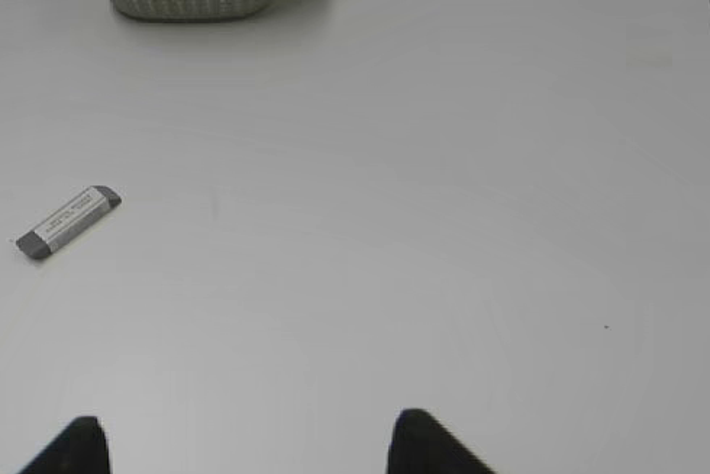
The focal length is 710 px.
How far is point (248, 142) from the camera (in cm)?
44.2
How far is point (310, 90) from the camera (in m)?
0.46
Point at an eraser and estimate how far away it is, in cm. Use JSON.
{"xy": [67, 223], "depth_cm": 40.8}
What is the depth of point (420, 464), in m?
0.10
